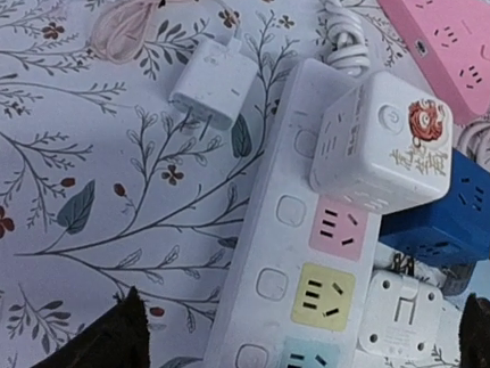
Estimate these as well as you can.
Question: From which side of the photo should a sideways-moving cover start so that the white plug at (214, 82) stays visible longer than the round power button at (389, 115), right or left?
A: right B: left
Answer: A

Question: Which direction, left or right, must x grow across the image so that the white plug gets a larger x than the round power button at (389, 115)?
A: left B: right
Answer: A

